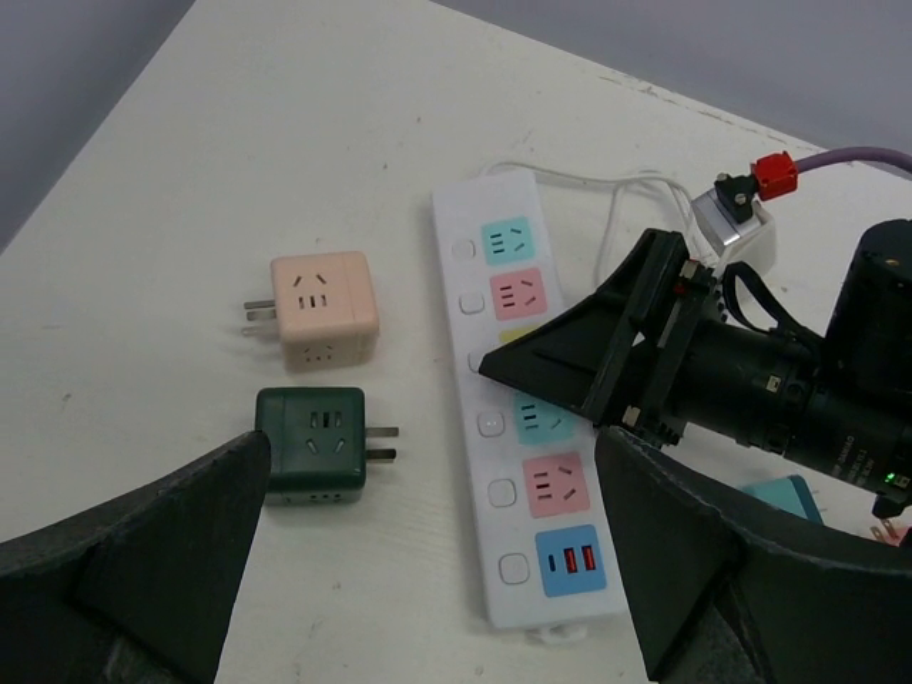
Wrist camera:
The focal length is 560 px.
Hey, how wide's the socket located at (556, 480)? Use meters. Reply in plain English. The breadth of the socket located at (556, 480) is about 0.035 meters.
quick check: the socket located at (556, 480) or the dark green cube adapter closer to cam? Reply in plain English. Looking at the socket located at (556, 480) and the dark green cube adapter, the camera sits closer to the dark green cube adapter.
